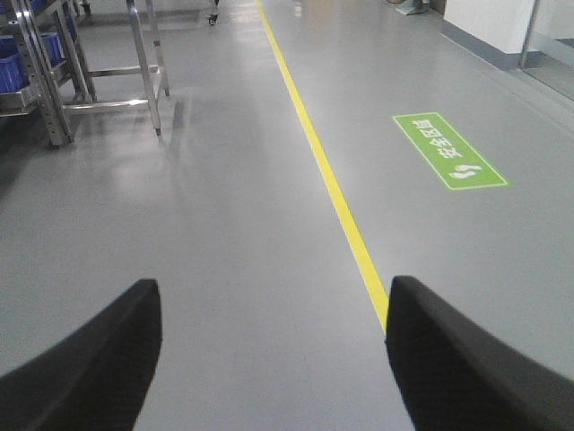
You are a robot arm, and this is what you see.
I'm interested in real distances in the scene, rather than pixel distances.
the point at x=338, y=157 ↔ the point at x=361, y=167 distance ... 0.14 m
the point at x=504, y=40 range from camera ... 3.01 m
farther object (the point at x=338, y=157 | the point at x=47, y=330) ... the point at x=338, y=157
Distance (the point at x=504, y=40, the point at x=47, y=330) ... 3.13 m
